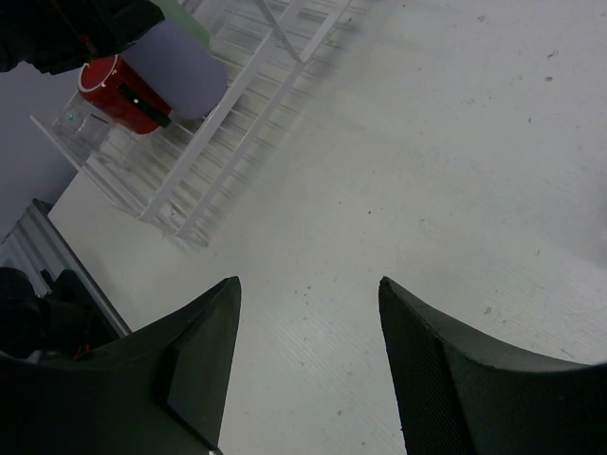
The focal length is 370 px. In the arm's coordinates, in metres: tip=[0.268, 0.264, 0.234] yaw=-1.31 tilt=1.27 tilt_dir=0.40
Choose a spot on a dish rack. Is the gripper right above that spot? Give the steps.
Dish rack: at (175, 177)
Where the gripper would land: (409, 332)
Gap right in the image ≈ -0.198 m
Gap up in the image ≈ 0.149 m
Image right, in the arm's axes = (cos(yaw), sin(yaw)) = (cos(-1.31), sin(-1.31)) = (0.258, -0.966)
Image up, in the arm's axes = (-sin(yaw), cos(yaw)) = (0.966, 0.258)
Move = gap right × image right + gap up × image up = -0.198 × (0.258, -0.966) + 0.149 × (0.966, 0.258) = (0.093, 0.230) m
Goal = tip + move = (0.268, 0.264) + (0.093, 0.230) = (0.361, 0.494) m
Length of the move = √(0.093² + 0.230²) = 0.248 m
Lined up (within 0.02 m)? 0.248 ≥ 0.02, so no
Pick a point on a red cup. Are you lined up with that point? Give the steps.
Red cup: at (110, 85)
Where the gripper would land: (409, 332)
Gap right in the image ≈ -0.296 m
Gap up in the image ≈ 0.280 m
Image right, in the arm's axes = (cos(yaw), sin(yaw)) = (cos(-1.31), sin(-1.31)) = (0.258, -0.966)
Image up, in the arm's axes = (-sin(yaw), cos(yaw)) = (0.966, 0.258)
Move = gap right × image right + gap up × image up = -0.296 × (0.258, -0.966) + 0.280 × (0.966, 0.258) = (0.194, 0.358) m
Goal = tip + move = (0.268, 0.264) + (0.194, 0.358) = (0.462, 0.622) m
Length of the move = √(0.194² + 0.358²) = 0.407 m
Lined up (within 0.02 m)? 0.407 ≥ 0.02, so no
